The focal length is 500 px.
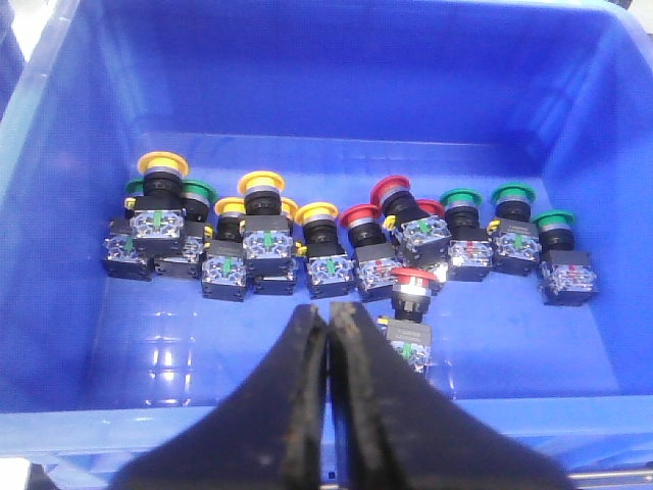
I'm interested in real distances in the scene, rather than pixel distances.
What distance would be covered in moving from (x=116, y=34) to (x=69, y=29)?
0.066m

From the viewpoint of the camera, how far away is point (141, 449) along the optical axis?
7.62 inches

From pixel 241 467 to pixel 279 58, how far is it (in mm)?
405

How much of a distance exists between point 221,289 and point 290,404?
1.069 feet

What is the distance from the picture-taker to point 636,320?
375mm

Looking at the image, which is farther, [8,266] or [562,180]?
[562,180]

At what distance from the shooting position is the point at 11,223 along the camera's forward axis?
25.4cm

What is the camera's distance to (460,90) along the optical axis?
0.461 meters

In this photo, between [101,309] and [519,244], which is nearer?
[101,309]

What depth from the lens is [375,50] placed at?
16.51 inches

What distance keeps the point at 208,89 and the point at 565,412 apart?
36.7 cm

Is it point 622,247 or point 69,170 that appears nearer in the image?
point 69,170

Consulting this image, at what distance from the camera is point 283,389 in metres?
0.073

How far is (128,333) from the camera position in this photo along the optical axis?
1.232ft

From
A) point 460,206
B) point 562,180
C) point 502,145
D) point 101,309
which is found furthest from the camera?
point 502,145

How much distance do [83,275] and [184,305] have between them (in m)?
0.078

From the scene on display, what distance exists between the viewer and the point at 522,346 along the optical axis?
1.325ft

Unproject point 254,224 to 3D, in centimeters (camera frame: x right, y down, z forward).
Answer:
(-5.5, 0.1, 37.7)

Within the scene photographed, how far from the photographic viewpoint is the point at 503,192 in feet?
1.500

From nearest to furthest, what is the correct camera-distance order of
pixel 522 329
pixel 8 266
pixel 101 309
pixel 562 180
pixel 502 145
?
pixel 8 266 → pixel 101 309 → pixel 522 329 → pixel 562 180 → pixel 502 145

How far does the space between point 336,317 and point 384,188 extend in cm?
32.8

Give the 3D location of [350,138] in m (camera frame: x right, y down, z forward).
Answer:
(0.023, -0.085, 0.507)

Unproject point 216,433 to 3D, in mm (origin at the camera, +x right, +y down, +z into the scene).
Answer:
(-13, 25, 61)
